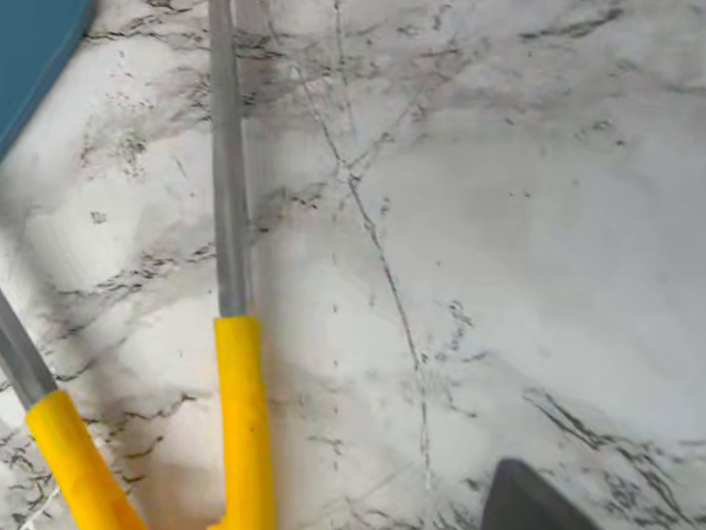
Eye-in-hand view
Operator: Determine whether the surface at (x=71, y=489) or the surface at (x=496, y=484) is closer to the camera.
Robot: surface at (x=496, y=484)
Operator: Could you tell me how far apart the surface at (x=71, y=489) and the surface at (x=93, y=230) really are in cm?
Robot: 9.0
Operator: Report the depth value at the surface at (x=671, y=131). (Unit: cm)
Robot: 22.8
Operator: between the surface at (x=640, y=529) and the surface at (x=93, y=230) which is further from camera
Robot: surface at (x=93, y=230)
Operator: Determine whether the surface at (x=301, y=452) is positioned at a distance of less than 40cm from the camera. Answer yes or no.
Robot: Yes.
